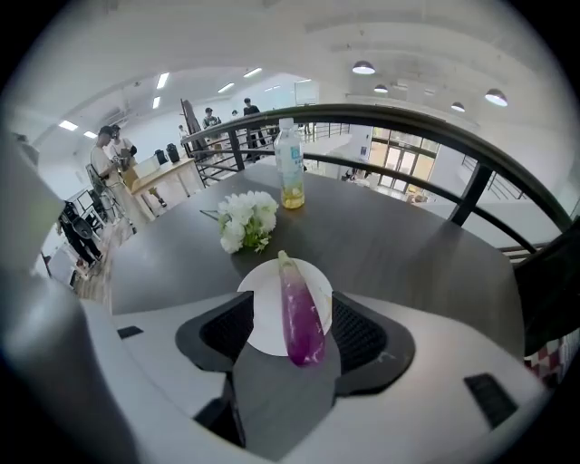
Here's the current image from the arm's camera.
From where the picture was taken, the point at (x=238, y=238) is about 0.263 m away.
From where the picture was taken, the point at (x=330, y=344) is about 0.147 m away.
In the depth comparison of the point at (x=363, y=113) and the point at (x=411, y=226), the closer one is the point at (x=411, y=226).
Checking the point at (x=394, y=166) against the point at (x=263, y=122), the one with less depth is the point at (x=263, y=122).
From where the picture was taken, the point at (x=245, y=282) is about 0.220 m away.
